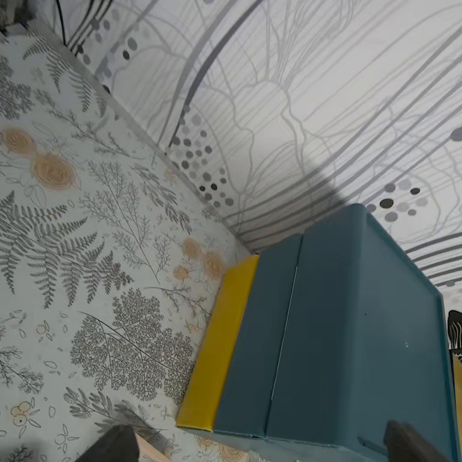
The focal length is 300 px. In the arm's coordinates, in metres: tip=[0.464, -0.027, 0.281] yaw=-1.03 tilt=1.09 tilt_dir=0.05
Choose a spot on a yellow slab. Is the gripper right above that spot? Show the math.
Yellow slab: pixel (197, 415)
Spot straight below the gripper: (57, 421)
Offset right in the image ≈ 0.116 m
Offset up in the image ≈ 0.005 m
Image right, in the arm's axes = (cos(yaw), sin(yaw)) = (cos(-1.03), sin(-1.03)) = (0.515, -0.857)
Image up, in the arm's axes = (-sin(yaw), cos(yaw)) = (0.857, 0.515)
Move = offset right × image right + offset up × image up = 0.116 × (0.515, -0.857) + 0.005 × (0.857, 0.515) = (0.064, -0.097) m
Target = tip + move = (0.464, -0.027) + (0.064, -0.097) = (0.528, -0.124) m
Length of the move = √(0.064² + (-0.097)²) = 0.116 m
Lined up (within 0.02 m)? 0.116 ≥ 0.02, so no
